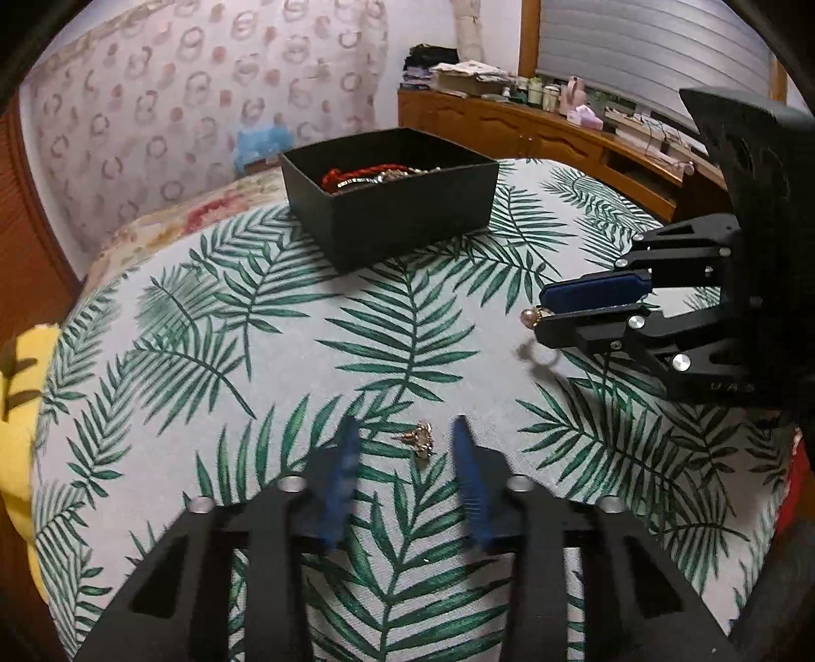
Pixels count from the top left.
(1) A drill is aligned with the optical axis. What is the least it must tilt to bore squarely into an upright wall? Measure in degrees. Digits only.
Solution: 50
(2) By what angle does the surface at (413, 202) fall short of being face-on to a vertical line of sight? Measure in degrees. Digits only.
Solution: 88
